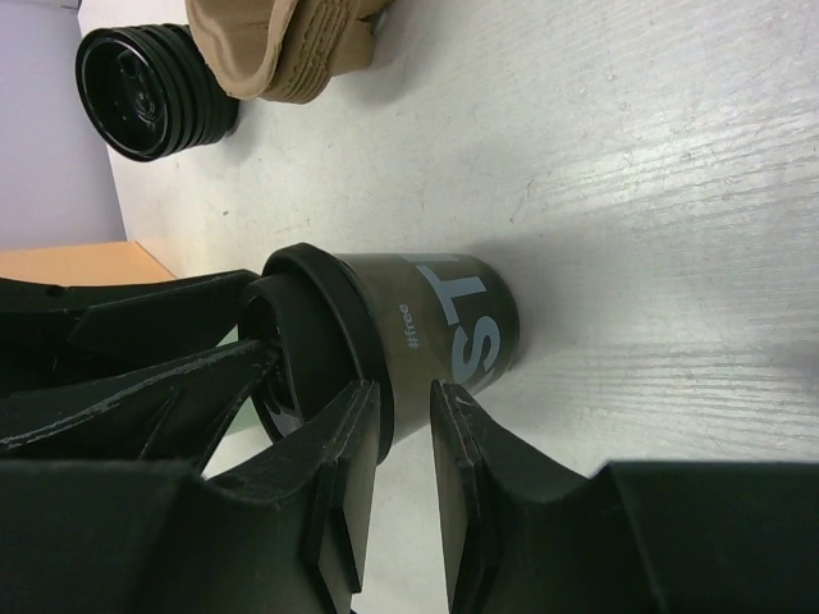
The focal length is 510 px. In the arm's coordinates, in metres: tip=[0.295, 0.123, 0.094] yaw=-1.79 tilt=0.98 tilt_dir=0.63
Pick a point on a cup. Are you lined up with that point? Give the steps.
Cup: at (397, 320)
Where the gripper would land if lowered straight down: (568, 308)
Error right in the image ~ -0.015 m
Error up in the image ~ 0.008 m, after correcting for the viewing angle (in raw pixels, the point is below the landing spot)
Image right, in the arm's axes = (cos(yaw), sin(yaw)) = (cos(-1.79), sin(-1.79)) = (-0.217, -0.976)
Image up, in the arm's axes = (-sin(yaw), cos(yaw)) = (0.976, -0.217)
Move = error right * image right + error up * image up = -0.015 * (-0.217, -0.976) + 0.008 * (0.976, -0.217) = (0.011, 0.013) m
Target = tip + move = (0.295, 0.123) + (0.011, 0.013) = (0.306, 0.136) m
Distance to move = sqrt(0.011**2 + 0.013**2) = 0.017 m
Lined up (within 0.02 m)? 0.017 < 0.02, so yes
